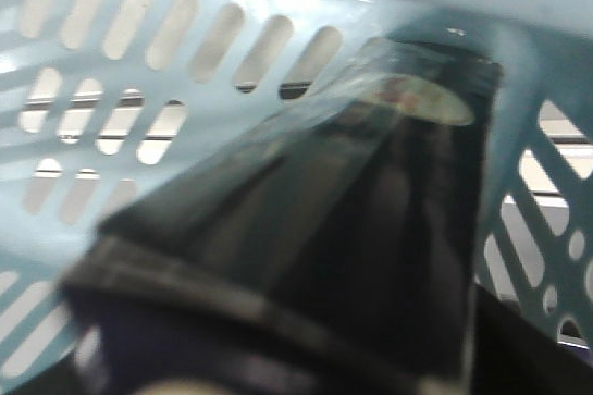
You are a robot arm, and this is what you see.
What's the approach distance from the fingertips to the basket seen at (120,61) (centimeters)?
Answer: 12.0 centimeters
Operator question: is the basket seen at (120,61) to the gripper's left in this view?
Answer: yes
